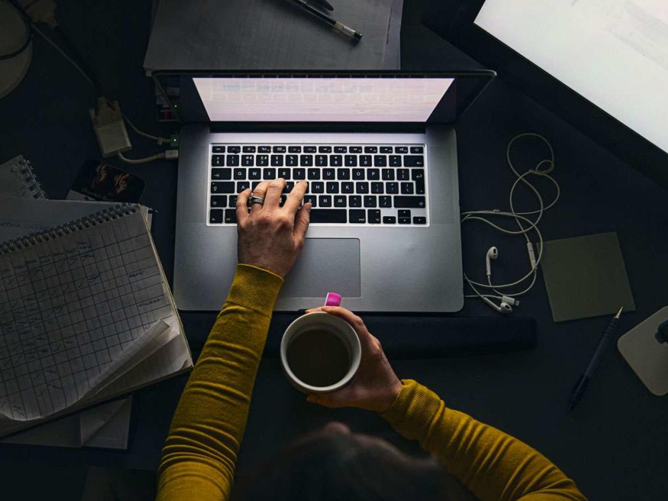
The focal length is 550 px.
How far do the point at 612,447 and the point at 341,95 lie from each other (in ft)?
1.98

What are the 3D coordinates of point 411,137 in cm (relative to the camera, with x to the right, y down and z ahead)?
(12, -17, 83)

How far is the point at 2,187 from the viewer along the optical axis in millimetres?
806

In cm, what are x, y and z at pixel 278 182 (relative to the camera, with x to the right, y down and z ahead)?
(-8, -10, 79)

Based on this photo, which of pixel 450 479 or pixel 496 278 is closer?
pixel 450 479

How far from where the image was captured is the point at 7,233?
76 cm

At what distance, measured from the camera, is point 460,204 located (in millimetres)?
843

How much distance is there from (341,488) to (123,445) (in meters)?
0.36

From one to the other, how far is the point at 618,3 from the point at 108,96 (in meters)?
0.71

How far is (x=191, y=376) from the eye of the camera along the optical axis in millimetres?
726

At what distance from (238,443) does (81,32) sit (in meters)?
0.69

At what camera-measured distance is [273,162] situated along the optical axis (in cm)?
82

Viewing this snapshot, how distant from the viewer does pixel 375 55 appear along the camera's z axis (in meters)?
0.80

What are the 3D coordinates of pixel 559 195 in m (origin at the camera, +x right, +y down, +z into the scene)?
(0.34, -0.08, 0.85)

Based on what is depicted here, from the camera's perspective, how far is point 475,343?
77 centimetres

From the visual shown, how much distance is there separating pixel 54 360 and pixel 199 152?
13.9 inches

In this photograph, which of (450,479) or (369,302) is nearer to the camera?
(450,479)

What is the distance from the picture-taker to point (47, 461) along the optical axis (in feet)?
2.41

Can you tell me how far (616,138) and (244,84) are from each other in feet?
1.64

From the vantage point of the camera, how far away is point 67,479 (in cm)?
113

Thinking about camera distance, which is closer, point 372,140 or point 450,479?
point 450,479
